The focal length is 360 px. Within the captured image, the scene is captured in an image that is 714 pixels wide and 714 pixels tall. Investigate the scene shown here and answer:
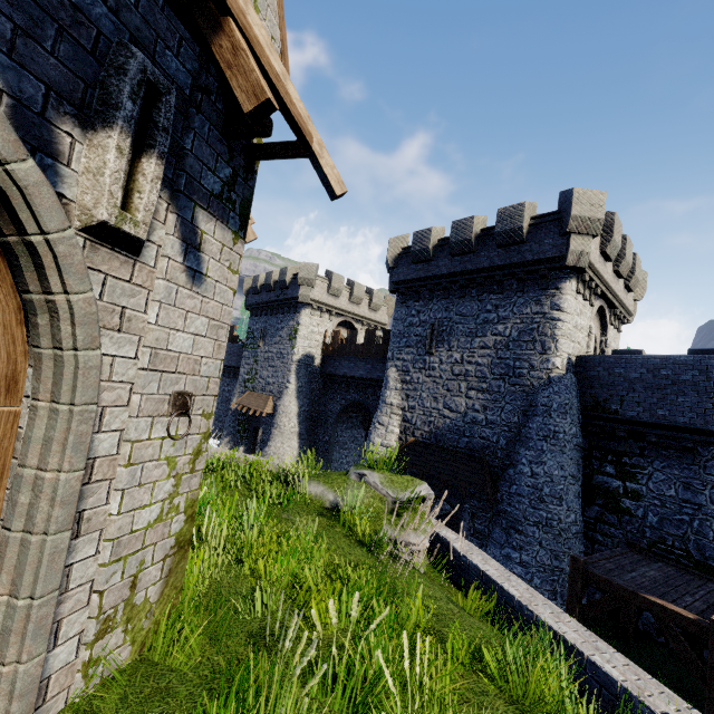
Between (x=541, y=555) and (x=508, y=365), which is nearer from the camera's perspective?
(x=541, y=555)

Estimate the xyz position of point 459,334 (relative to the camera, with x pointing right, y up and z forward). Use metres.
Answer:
(5.32, 1.19, 18.61)

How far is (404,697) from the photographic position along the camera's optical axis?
318 cm

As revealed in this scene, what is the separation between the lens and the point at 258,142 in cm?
384

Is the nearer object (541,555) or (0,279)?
(0,279)

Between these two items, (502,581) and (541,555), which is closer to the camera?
(502,581)

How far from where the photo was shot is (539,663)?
352 cm

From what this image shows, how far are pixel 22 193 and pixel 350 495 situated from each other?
20.7 feet

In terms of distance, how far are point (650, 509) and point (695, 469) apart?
2.12 metres

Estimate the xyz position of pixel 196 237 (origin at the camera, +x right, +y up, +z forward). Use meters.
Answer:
(-1.42, 1.07, 3.17)

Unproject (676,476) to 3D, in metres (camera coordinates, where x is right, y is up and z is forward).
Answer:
(11.50, -4.31, 12.84)

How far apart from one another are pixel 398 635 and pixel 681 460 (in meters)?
14.2

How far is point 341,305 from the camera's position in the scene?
31.9m

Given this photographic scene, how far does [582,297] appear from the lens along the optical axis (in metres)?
16.3

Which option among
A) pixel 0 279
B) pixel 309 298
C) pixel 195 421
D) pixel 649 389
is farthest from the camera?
pixel 309 298

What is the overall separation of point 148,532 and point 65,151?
288 centimetres

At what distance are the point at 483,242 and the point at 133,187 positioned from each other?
17.9 meters

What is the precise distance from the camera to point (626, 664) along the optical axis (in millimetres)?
4109

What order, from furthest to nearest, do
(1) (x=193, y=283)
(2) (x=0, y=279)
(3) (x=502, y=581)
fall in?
(3) (x=502, y=581)
(1) (x=193, y=283)
(2) (x=0, y=279)

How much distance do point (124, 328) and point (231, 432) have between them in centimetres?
3452

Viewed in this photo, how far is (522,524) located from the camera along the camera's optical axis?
14.2m

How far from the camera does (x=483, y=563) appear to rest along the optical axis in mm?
6180

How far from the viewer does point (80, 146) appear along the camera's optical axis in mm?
2240
